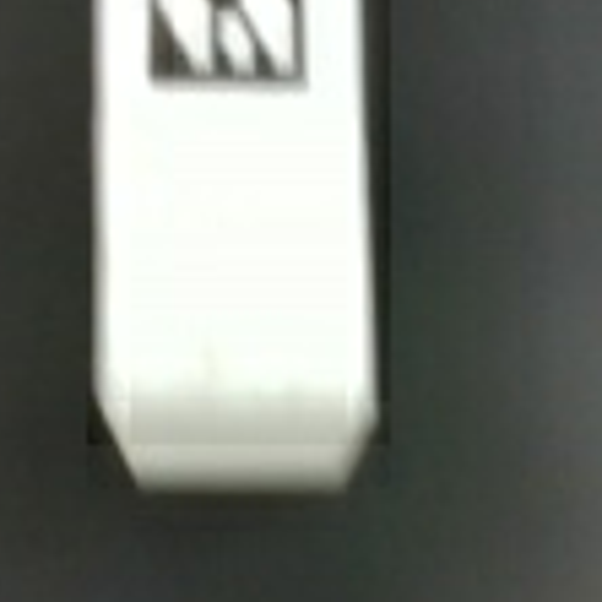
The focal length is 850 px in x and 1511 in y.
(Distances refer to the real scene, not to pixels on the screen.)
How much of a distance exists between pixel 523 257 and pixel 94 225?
65 mm

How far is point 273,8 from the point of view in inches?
3.99

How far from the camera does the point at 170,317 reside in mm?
95

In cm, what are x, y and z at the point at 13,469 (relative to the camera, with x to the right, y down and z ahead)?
(-4.1, 1.4, 12.1)

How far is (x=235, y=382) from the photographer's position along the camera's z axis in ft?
0.31

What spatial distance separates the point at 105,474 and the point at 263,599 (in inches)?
0.97

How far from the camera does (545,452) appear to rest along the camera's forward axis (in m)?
0.13

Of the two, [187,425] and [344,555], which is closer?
[187,425]

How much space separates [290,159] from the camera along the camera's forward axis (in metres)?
0.10

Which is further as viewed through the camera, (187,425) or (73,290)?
(73,290)

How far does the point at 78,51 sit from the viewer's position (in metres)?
0.13

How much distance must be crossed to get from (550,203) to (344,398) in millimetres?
51

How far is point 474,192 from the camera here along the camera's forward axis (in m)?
0.13

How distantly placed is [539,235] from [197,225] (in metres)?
0.06

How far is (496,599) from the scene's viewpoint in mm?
124

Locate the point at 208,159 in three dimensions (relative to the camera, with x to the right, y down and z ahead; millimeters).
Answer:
(-11, -9, 98)

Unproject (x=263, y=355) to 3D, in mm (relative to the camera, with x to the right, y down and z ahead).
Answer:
(-4, 3, 95)

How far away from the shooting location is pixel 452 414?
127mm

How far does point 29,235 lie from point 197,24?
0.04m

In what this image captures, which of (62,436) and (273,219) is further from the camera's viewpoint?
(62,436)

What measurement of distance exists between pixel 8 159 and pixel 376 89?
5.6 centimetres
